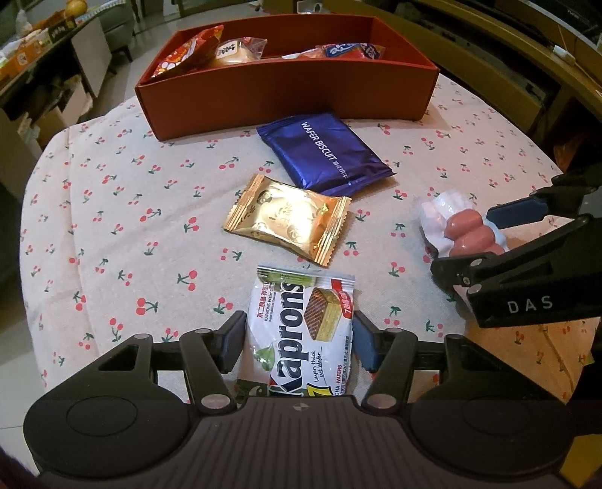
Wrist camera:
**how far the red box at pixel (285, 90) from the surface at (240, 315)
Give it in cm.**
Approximately 19.3 centimetres.

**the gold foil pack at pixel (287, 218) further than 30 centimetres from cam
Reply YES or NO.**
NO

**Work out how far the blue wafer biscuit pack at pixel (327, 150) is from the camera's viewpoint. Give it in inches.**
Close to 8.5 inches.

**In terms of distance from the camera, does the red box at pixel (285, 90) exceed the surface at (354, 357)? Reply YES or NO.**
YES

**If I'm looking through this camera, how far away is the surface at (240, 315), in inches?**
Its depth is about 5.5 inches.

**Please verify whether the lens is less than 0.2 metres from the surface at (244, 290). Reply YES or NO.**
YES

